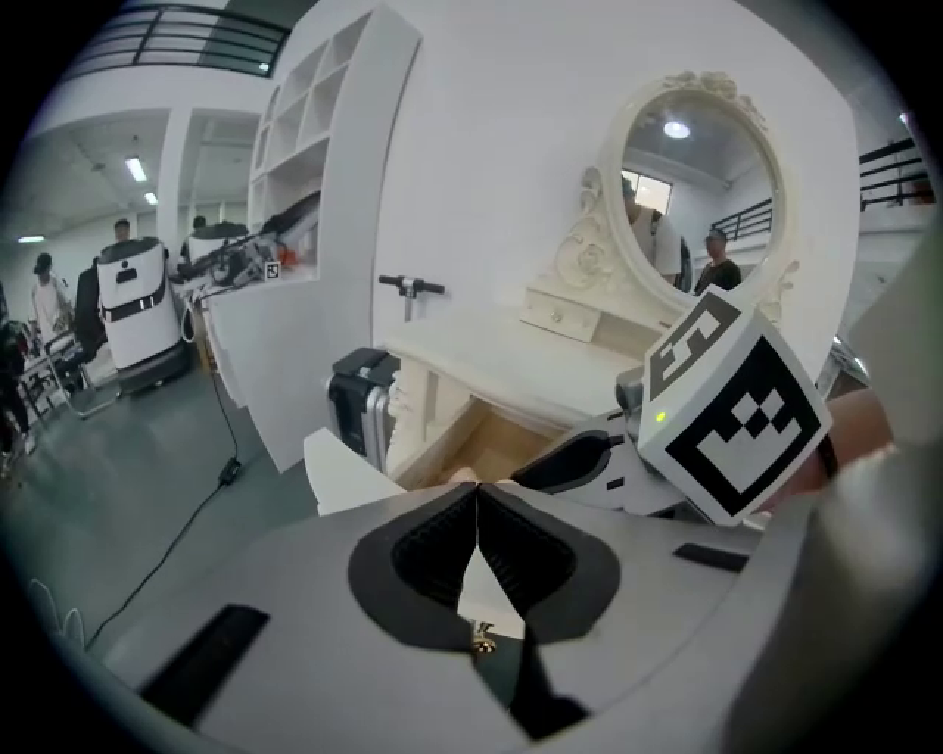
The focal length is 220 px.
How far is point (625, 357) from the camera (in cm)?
44.2
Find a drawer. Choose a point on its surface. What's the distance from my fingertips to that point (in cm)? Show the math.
Where the fingertips would meet: at (490, 476), depth ≈ 11.0 cm
Drawer: at (557, 315), depth ≈ 46.0 cm
Ahead = object depth − fingertip depth = 46.0 − 11.0 = 35.0 cm
Right of the fingertips ≈ 17.2 cm
Down from the fingertips ≈ -18.0 cm
Total distance = √(ahead² + right² + down²) = √(35.0² + 17.2² + (-18.0)²) = 43.0 cm
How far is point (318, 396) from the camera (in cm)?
81.5
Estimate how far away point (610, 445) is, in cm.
13.0
